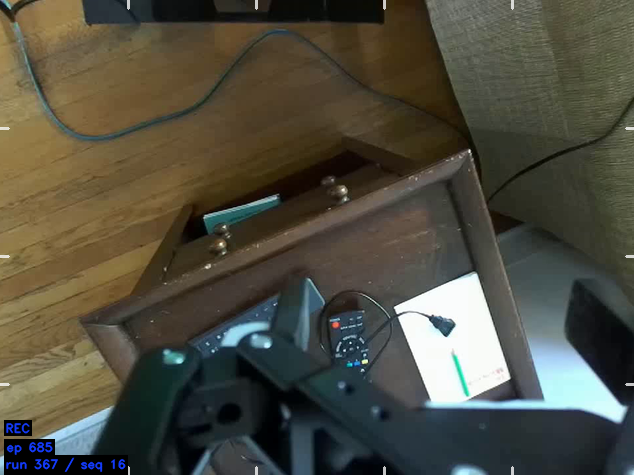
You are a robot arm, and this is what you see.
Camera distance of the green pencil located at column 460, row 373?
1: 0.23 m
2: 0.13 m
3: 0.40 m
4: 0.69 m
4
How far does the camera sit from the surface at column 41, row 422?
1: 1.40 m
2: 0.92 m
1
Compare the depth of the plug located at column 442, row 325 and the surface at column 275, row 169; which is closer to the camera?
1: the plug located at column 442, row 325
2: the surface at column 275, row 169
1
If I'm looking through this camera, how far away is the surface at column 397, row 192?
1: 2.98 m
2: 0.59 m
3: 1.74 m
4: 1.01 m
2
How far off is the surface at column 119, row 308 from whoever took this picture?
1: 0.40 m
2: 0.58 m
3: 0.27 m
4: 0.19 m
2
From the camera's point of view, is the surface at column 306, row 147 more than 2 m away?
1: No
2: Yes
1
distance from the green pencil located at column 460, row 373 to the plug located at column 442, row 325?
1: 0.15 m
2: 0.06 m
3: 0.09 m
3
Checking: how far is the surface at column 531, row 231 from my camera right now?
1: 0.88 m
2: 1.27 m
2
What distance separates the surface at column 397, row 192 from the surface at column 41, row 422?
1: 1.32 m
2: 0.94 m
1
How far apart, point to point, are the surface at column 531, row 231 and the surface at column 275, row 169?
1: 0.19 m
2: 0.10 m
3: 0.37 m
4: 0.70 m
4
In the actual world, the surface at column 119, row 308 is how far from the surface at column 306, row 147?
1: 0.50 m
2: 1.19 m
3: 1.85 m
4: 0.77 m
4
